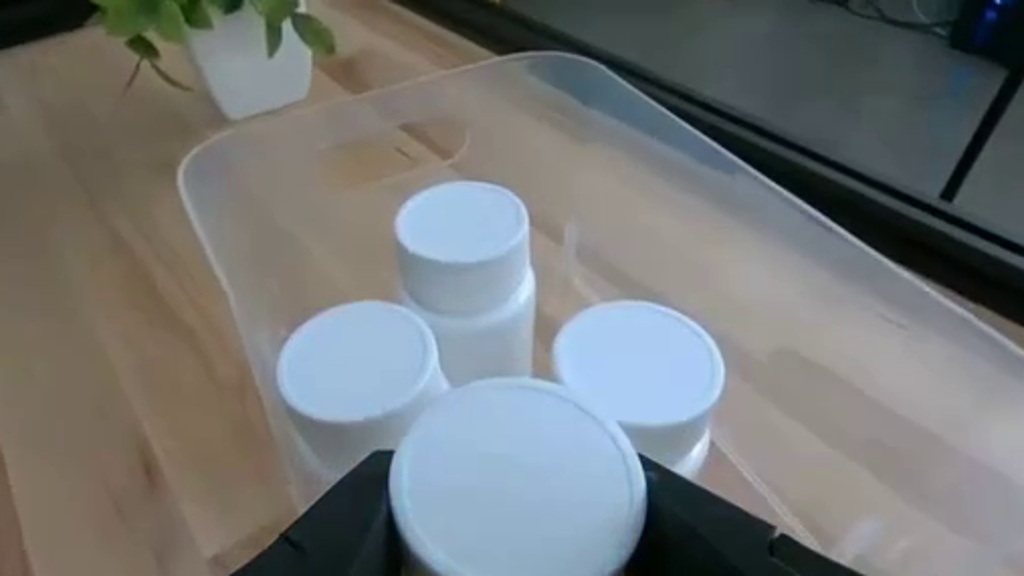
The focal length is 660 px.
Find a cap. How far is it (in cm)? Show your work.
Location: (465, 219)
Edge pixels: (398, 247), (528, 247)
Size in the image = 528 - 398 = 130 px
Actual size ~ 3.3 cm
Distance from the camera = focal length * actual size / size in the image = 660 * 3.3 / 130 = 16.8 cm
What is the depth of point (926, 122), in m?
2.030
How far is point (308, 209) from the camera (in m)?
0.311
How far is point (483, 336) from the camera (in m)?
0.180
